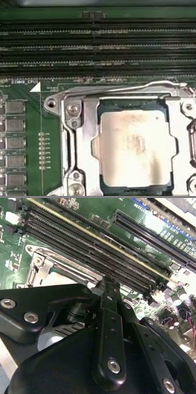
Input: What's the depth of point 159,118 in this frame?
[A] 18.7 cm
[B] 4.2 cm
[C] 8.9 cm
[D] 39.6 cm
Output: [A]
Input: What's the distance between point 132,75 and the closed cpu cover at 86,146?
[A] 5.3 cm
[B] 8.1 cm
[C] 12.4 cm
Output: [A]
Input: how far away is the closed cpu cover at 86,146 from the camera in this shot
[A] 17.9 cm
[B] 8.3 cm
Output: [A]
Input: Depth estimate for point 94,138, please.
[A] 37.7 cm
[B] 18.0 cm
[C] 78.8 cm
[D] 8.6 cm
Output: [B]
Input: At what distance from the camera does point 195,113 appear?
[A] 28.0 cm
[B] 19.4 cm
[C] 13.4 cm
[D] 40.4 cm
Output: [B]
Input: From point 160,191, how far is point 9,189?
[A] 8.6 cm
[B] 4.3 cm
[C] 16.9 cm
[D] 2.2 cm
Output: [A]
Input: what is distance of point 160,191 to the camera
[A] 27.0 cm
[B] 18.3 cm
Output: [B]
Input: Please tell me the depth of point 9,189 as seen from the camera.
[A] 17.1 cm
[B] 27.7 cm
[C] 45.0 cm
Output: [A]
